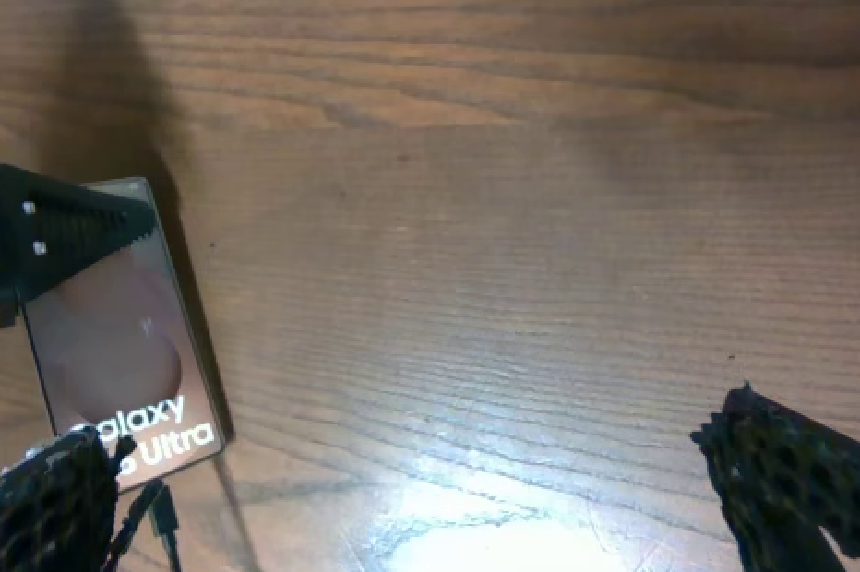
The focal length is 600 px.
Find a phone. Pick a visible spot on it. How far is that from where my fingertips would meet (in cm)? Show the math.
Where the fingertips would meet: at (389, 466), depth ≈ 9.5 cm
Phone: at (124, 381), depth ≈ 31.7 cm
Ahead = object depth - fingertip depth = 31.7 - 9.5 = 22.2 cm
Right of the fingertips ≈ -14.1 cm
Down from the fingertips ≈ 3.7 cm
Total distance = √(ahead² + right² + down²) = √(22.2² + (-14.1)² + 3.7²) = 26.6 cm
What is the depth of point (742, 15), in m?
0.25
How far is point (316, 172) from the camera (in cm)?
32.3
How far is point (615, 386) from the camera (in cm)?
26.2
